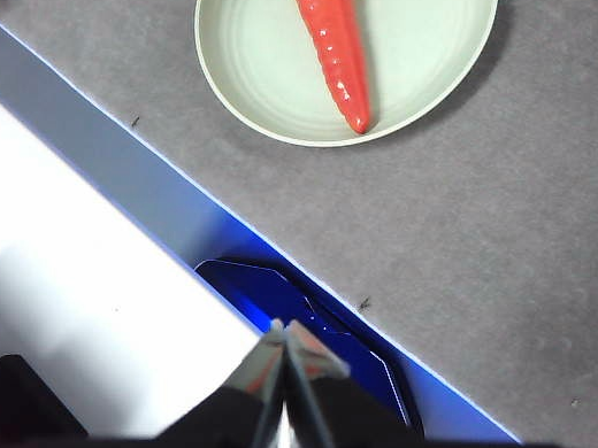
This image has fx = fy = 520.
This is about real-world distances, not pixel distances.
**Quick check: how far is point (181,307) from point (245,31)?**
Roughly 20 centimetres

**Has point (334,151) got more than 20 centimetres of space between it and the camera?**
Yes

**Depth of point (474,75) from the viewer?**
Roughly 34 centimetres

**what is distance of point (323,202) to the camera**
Roughly 35 centimetres

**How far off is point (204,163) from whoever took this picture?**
Roughly 37 centimetres

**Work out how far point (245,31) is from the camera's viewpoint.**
Roughly 38 centimetres

